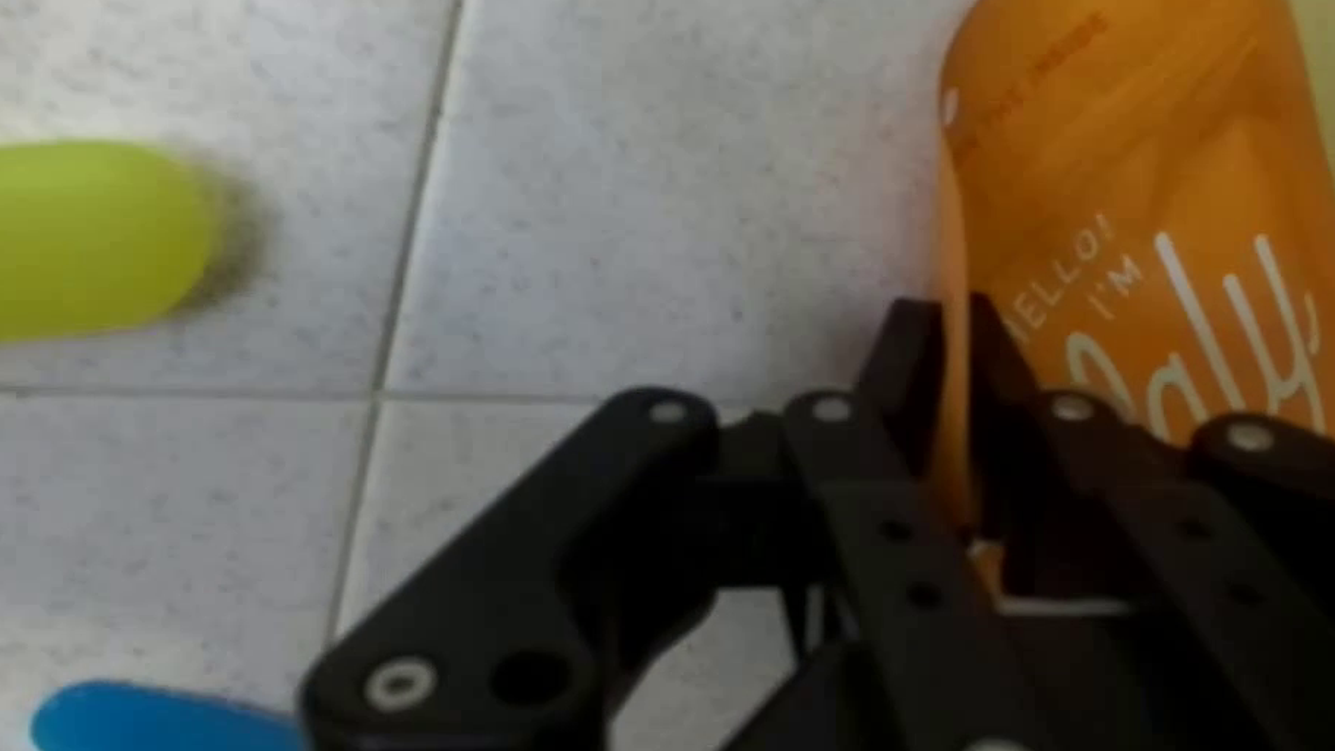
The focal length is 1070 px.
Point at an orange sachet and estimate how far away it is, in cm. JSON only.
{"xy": [1143, 123], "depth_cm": 16.9}
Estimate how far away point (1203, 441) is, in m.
0.122
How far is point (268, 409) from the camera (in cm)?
14.0
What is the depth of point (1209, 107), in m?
0.171
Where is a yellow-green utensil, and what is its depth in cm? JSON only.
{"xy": [3, 245], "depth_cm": 11.4}
